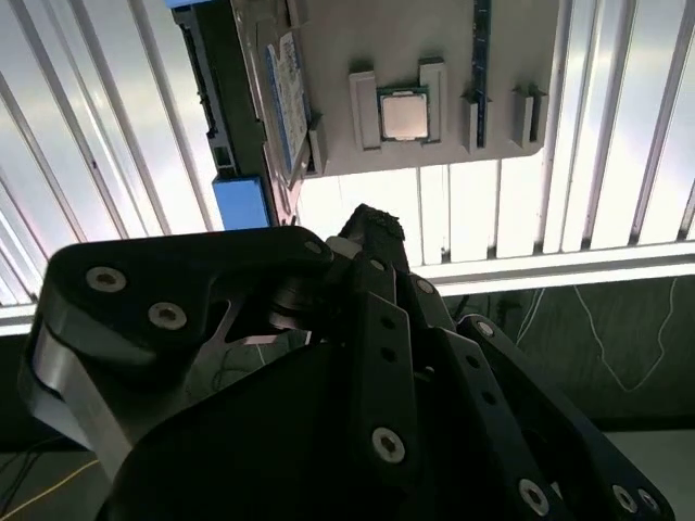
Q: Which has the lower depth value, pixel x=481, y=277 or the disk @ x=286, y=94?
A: disk @ x=286, y=94
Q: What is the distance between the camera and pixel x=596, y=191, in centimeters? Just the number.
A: 34.5
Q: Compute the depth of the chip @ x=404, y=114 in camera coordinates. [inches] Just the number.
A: 11.7
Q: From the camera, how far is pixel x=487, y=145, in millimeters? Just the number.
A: 317
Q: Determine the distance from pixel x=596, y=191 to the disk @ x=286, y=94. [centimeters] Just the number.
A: 26.7
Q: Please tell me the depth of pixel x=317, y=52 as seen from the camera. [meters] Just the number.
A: 0.286
